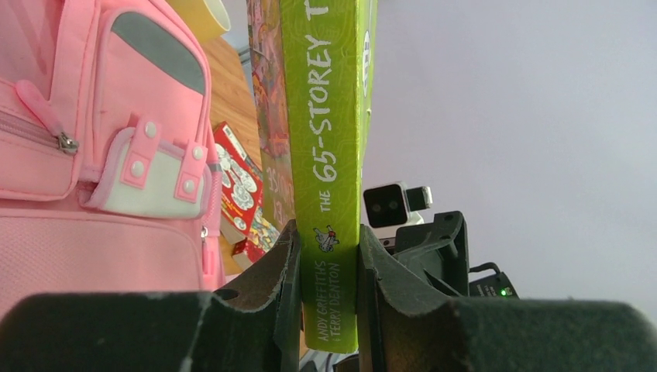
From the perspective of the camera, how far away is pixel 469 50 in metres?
0.759

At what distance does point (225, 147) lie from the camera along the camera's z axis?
1.834 ft

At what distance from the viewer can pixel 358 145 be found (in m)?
0.104

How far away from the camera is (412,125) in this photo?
2.551 feet

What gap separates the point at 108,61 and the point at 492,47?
0.758 m

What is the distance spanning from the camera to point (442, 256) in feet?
0.807

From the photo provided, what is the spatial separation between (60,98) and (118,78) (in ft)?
0.164

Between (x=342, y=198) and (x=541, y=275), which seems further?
(x=541, y=275)

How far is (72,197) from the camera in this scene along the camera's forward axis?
21.6cm

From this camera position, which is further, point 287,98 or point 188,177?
point 188,177

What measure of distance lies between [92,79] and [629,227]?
0.872 meters

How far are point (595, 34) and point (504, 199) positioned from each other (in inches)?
15.40

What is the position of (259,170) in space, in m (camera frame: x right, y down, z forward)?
(-0.146, -0.037, 0.648)

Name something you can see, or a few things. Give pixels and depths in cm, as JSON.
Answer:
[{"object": "bag", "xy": [93, 155], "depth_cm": 23.0}]

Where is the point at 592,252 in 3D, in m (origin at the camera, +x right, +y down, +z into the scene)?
(0.516, 0.126, 0.663)

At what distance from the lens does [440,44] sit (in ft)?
2.549

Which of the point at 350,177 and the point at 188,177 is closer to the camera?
the point at 350,177

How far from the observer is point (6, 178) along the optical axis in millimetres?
174
